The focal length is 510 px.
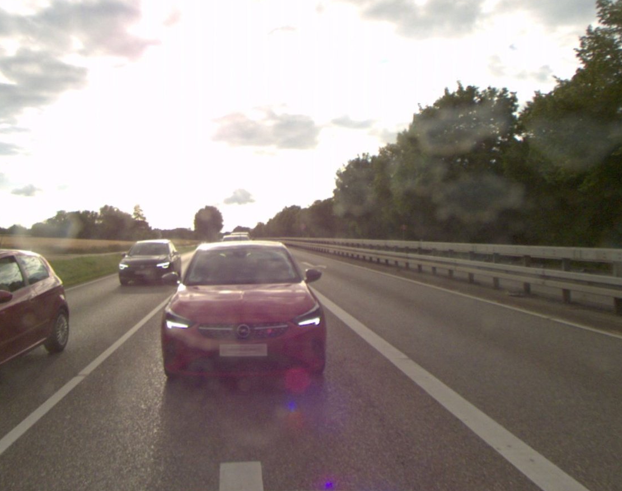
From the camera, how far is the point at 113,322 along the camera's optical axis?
31.7 ft

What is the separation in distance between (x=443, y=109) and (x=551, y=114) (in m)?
18.3

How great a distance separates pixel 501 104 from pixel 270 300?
41127mm

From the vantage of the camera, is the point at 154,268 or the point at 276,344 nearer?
the point at 276,344

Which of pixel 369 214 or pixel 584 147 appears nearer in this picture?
pixel 584 147

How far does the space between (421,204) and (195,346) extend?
43.6 metres

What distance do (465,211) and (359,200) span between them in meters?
29.5

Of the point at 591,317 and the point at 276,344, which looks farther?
the point at 591,317

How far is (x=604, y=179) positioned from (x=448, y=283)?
13.4 metres

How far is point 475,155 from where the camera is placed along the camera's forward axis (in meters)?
38.9

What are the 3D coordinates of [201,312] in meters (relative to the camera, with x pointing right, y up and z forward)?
(-1.14, -0.68, 5.05)

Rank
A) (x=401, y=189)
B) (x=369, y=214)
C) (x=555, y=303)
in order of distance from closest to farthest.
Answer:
1. (x=555, y=303)
2. (x=401, y=189)
3. (x=369, y=214)

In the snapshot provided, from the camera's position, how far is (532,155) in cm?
2891

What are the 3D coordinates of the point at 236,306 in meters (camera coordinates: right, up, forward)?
(-0.81, -0.63, 5.22)

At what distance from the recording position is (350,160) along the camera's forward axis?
77032 mm

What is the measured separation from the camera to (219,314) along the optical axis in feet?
16.3

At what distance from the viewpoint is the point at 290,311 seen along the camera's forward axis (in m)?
5.21

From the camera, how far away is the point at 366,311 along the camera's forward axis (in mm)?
10825

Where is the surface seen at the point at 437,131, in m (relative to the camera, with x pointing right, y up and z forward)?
(9.89, 9.33, 43.64)

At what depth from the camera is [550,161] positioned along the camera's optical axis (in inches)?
1106

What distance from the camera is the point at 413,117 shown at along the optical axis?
150ft

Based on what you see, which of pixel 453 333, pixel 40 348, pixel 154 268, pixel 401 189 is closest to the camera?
pixel 40 348

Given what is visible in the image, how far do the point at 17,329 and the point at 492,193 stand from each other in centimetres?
3754
